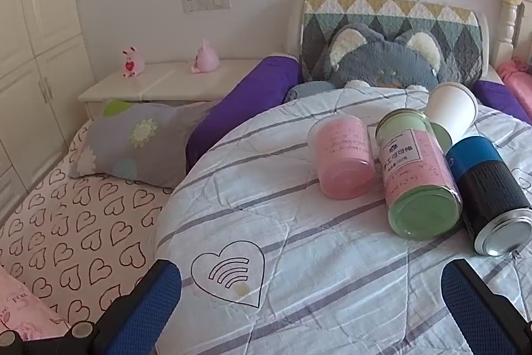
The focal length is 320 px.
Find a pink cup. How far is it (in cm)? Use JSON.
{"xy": [343, 158], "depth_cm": 29.2}
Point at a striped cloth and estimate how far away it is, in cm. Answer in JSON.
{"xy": [342, 321], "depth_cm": 21.3}
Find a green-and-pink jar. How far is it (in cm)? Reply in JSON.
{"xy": [416, 175], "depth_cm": 25.3}
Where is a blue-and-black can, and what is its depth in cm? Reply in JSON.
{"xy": [490, 195], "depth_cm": 24.0}
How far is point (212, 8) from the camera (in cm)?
127.8
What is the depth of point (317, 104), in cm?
48.1
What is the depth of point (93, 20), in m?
1.393
